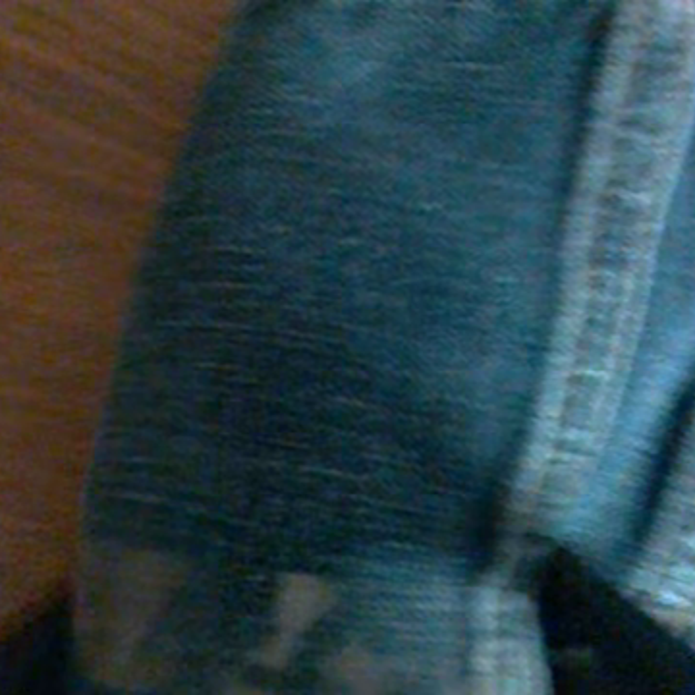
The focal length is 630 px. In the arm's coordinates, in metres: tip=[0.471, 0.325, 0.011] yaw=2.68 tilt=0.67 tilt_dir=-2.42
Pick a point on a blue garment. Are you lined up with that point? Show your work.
Blue garment: at (549, 290)
Going straight down, the gripper lands at: (306, 550)
Offset right in the picture ~ 0.042 m
Offset up in the picture ~ 0.048 m
Picture right, in the arm's axes = (cos(yaw), sin(yaw)) = (cos(2.68), sin(2.68)) = (-0.895, 0.445)
Picture up, in the arm's axes = (-sin(yaw), cos(yaw)) = (-0.445, -0.895)
Move = offset right * picture right + offset up * picture up = 0.042 * (-0.895, 0.445) + 0.048 * (-0.445, -0.895) = (-0.059, -0.024) m
Target = tip + move = (0.471, 0.325) + (-0.059, -0.024) = (0.412, 0.301) m
Distance to move = sqrt((-0.059)**2 + (-0.024)**2) = 0.064 m
Lined up (within 0.02 m)? 0.064 >= 0.02, so no
